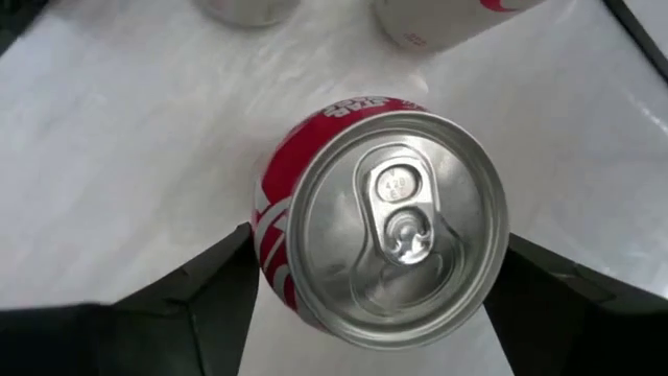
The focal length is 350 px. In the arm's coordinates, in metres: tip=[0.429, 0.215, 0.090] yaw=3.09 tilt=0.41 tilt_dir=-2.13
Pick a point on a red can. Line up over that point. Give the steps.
Red can: at (381, 226)
Spot straight below the gripper: (368, 247)
Gap right in the picture ≈ -0.007 m, after correcting for the viewing angle (in raw pixels, the point is right of the landing spot)
Gap up in the picture ≈ 0.011 m
Picture right, in the arm's axes = (cos(yaw), sin(yaw)) = (cos(3.09), sin(3.09)) = (-0.999, 0.052)
Picture up, in the arm's axes = (-sin(yaw), cos(yaw)) = (-0.052, -0.999)
Move = gap right * picture right + gap up * picture up = -0.007 * (-0.999, 0.052) + 0.011 * (-0.052, -0.999) = (0.006, -0.011) m
New position = tip + move = (0.429, 0.215) + (0.006, -0.011) = (0.435, 0.204) m
Distance to move = sqrt(0.006^2 + (-0.011)^2) = 0.013 m
Lined up to begin with (within 0.02 m)? 0.013 < 0.02, so yes
